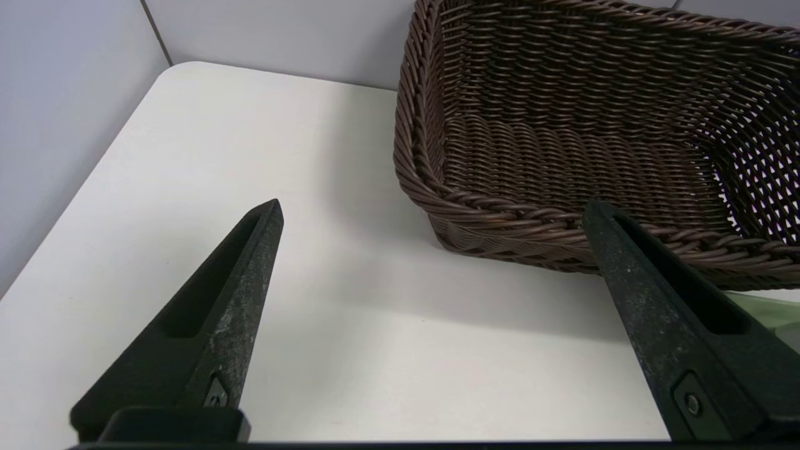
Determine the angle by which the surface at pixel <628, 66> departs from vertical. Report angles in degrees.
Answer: ~9 deg.
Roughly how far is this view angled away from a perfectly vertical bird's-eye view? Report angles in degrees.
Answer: ~32 deg.
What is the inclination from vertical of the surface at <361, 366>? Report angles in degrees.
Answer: ~90 deg.
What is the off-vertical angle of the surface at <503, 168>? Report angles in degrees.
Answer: ~88 deg.
